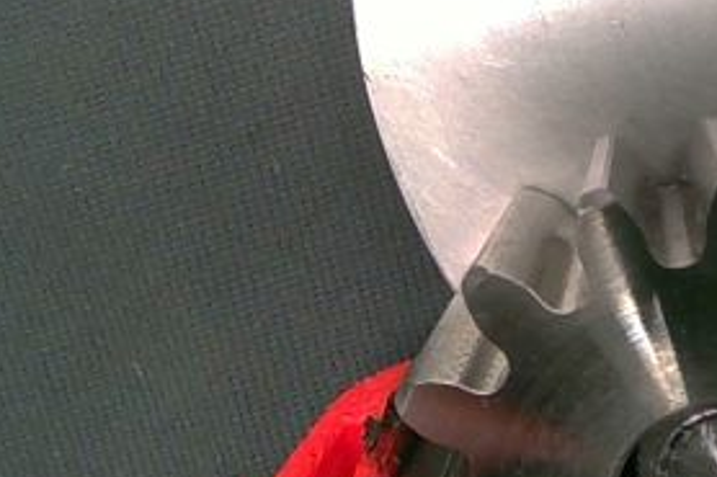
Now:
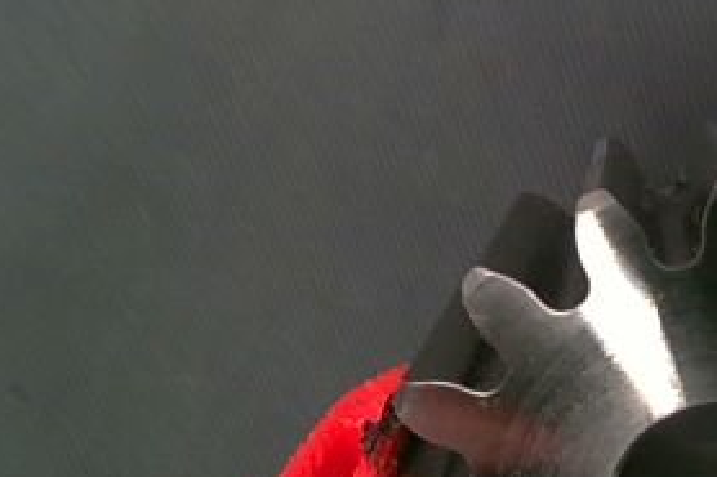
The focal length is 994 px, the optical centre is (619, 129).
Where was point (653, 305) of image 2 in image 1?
moved
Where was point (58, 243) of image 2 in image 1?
out of view
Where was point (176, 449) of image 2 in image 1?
out of view
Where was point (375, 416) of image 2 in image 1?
on the gripper
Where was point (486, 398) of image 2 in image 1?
on the gripper
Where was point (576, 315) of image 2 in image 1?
moved
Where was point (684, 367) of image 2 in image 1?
moved
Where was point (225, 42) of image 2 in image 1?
out of view
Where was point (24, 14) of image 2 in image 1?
out of view
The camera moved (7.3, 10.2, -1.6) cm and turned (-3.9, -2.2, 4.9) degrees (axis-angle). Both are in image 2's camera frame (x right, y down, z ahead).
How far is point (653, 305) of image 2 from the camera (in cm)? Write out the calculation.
Same point in image 1: it moved, so can't triangulate
Depth ≈ 6.9 cm
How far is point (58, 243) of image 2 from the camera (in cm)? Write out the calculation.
Same point in image 1: out of view, so can't triangulate
Depth ≈ 14.8 cm
